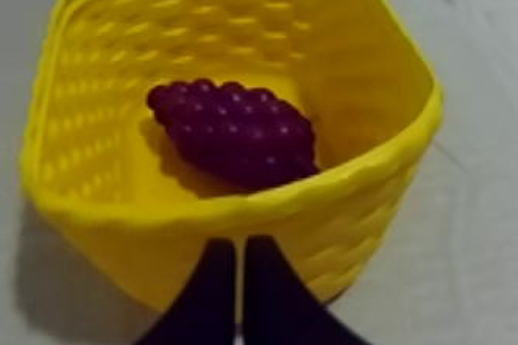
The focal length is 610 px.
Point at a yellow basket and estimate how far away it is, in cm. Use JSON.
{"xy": [370, 195], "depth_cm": 23.9}
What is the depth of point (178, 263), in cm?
24.0
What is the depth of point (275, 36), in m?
0.433
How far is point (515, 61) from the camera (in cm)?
43.1
